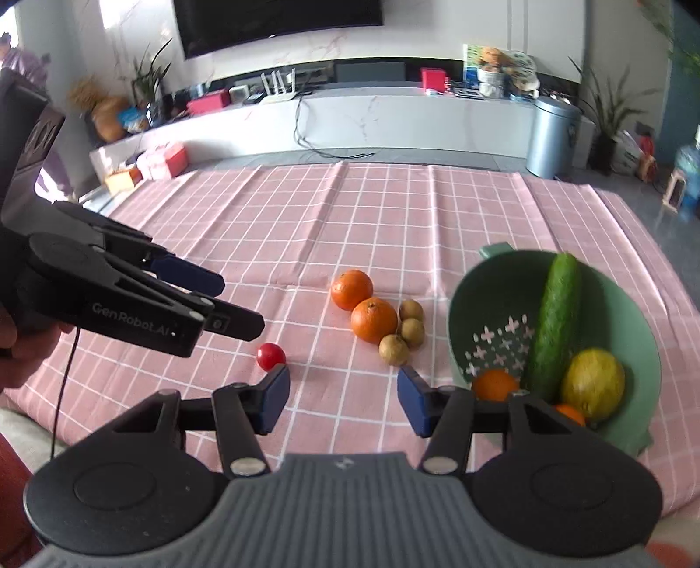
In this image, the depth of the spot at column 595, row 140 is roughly 1.3 m.
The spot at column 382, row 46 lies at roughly 1.4 m from the camera.
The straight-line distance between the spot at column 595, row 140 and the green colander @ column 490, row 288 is 1.9 m.
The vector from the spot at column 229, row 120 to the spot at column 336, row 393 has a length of 1.8 m.
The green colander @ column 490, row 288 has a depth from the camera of 0.3 m.
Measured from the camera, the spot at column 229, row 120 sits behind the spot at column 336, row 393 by 1.3 m.
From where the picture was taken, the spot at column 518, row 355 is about 0.3 m away.
